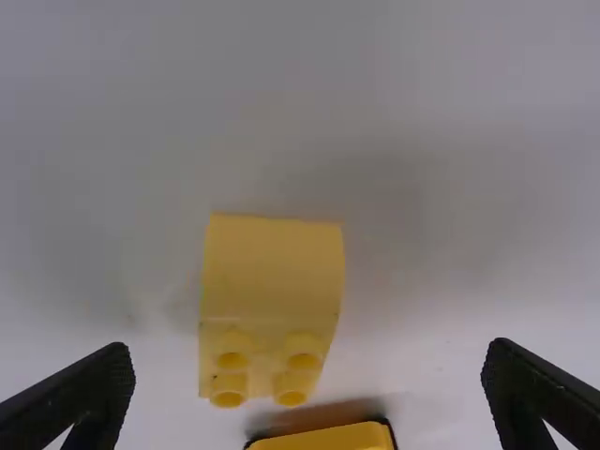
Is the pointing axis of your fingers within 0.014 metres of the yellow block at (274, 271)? no
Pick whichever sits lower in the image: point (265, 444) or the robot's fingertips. point (265, 444)
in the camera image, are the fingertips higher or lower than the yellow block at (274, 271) lower
